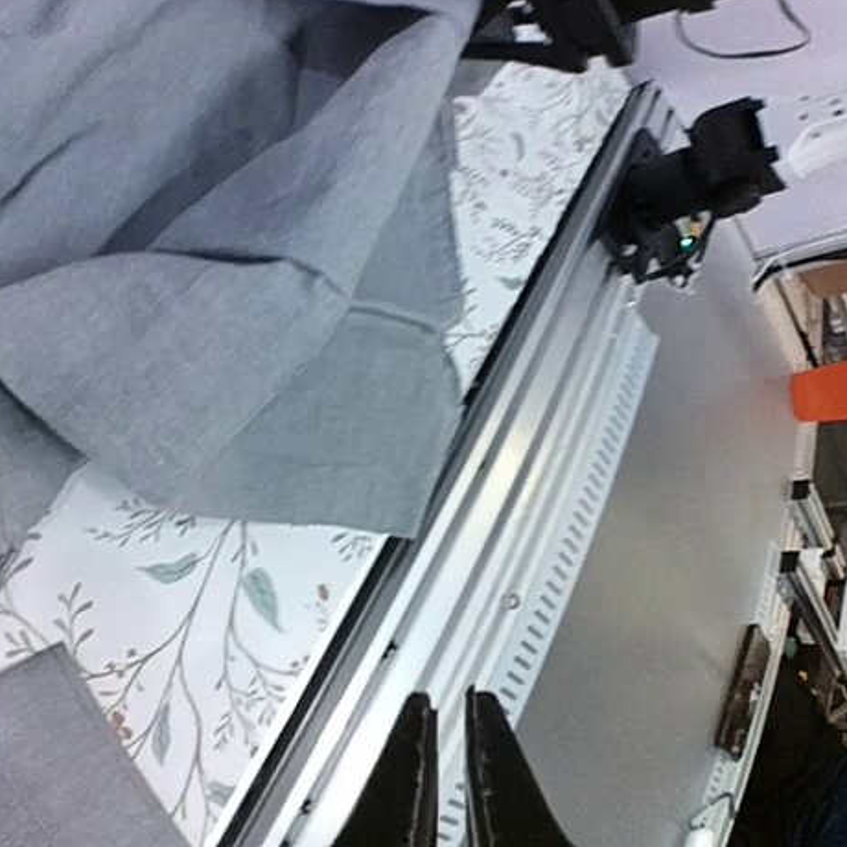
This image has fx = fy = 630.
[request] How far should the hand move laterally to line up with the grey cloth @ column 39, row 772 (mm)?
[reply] left by 167
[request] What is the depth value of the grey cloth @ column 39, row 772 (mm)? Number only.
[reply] 185
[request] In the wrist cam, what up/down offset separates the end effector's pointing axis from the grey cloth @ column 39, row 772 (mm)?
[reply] down by 130
